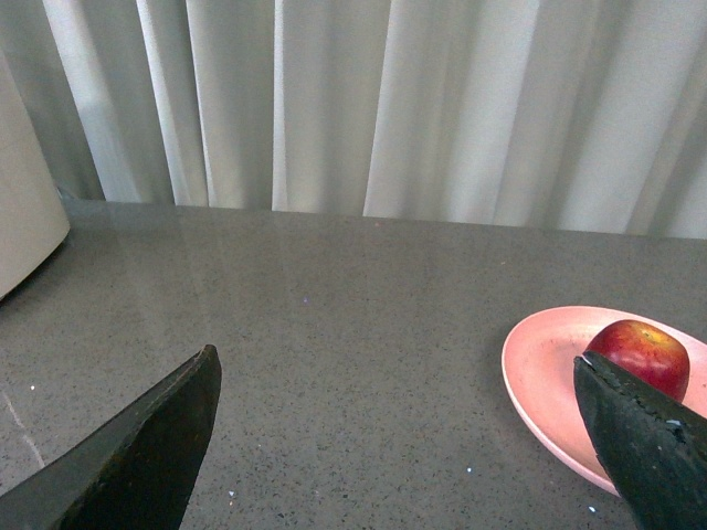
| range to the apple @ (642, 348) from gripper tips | 13.5 inches |
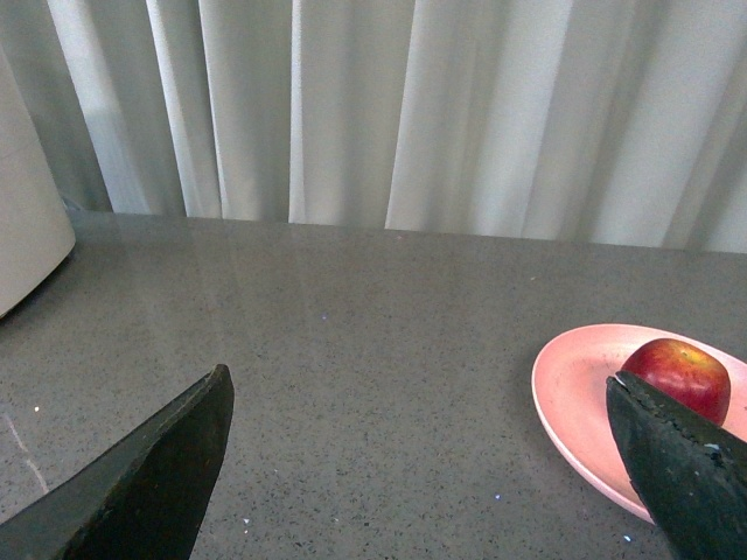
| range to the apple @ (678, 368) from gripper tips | 13.5 inches |
